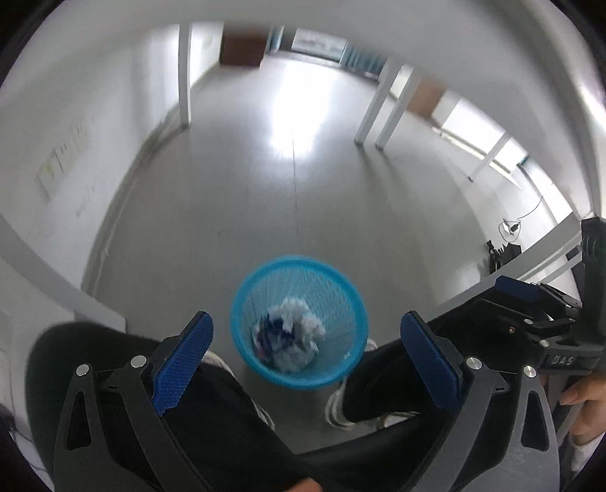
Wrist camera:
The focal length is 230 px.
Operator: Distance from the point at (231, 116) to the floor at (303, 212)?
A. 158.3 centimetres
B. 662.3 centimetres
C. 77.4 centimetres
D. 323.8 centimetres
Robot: C.
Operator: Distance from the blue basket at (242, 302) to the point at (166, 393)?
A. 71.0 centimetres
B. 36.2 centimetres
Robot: B.
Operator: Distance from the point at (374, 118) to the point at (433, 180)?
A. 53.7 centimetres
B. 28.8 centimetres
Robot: A.
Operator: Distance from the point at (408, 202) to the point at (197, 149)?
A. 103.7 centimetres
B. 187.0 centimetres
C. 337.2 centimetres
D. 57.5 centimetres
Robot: A.
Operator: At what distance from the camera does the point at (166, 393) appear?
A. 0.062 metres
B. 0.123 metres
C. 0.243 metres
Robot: A.
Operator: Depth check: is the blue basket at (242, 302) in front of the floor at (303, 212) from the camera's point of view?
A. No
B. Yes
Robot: B.
